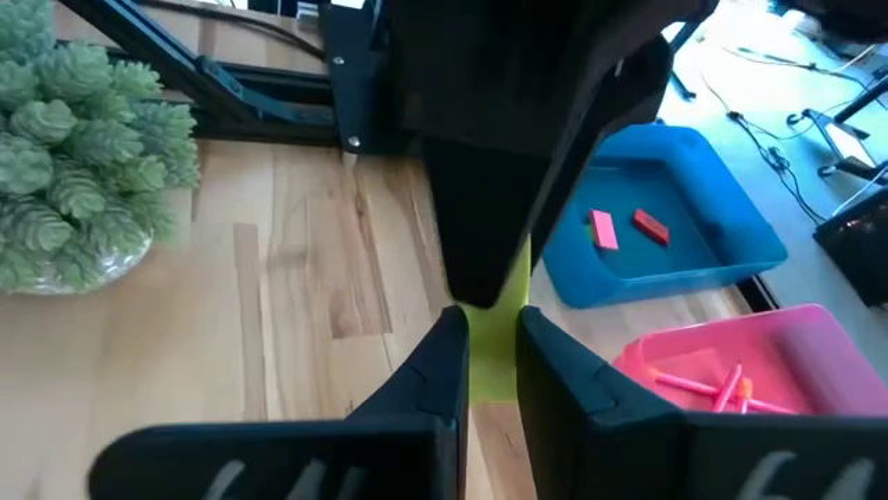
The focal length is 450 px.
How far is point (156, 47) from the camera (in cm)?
28.6
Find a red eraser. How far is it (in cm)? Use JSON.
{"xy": [645, 222], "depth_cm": 49.4}
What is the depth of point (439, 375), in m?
0.071
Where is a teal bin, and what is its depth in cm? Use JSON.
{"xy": [658, 172], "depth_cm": 56.1}
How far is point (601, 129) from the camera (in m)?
0.112
